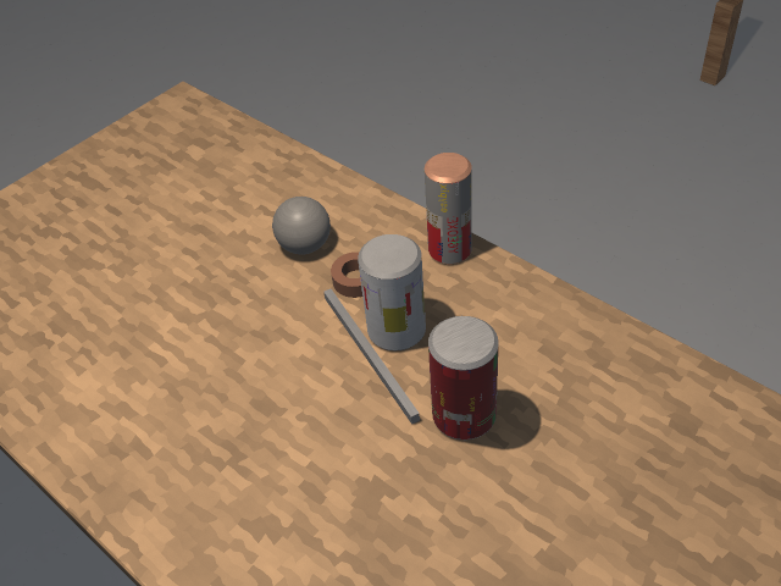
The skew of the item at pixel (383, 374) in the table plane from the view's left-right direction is 61°.
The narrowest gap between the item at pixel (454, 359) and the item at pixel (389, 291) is 7.3 centimeters.
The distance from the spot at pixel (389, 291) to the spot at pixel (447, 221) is 14.8 centimeters.
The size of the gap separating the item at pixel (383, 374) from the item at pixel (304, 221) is 6.2 centimeters.
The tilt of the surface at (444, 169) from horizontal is 0°.
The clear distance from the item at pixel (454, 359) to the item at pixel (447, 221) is 18.5 centimeters.
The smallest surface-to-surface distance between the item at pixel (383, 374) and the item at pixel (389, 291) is 0.6 centimeters.
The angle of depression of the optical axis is 47°.
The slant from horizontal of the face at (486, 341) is 0°.
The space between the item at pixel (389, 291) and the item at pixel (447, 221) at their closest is 8.1 centimeters.
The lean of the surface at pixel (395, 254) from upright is 90°.
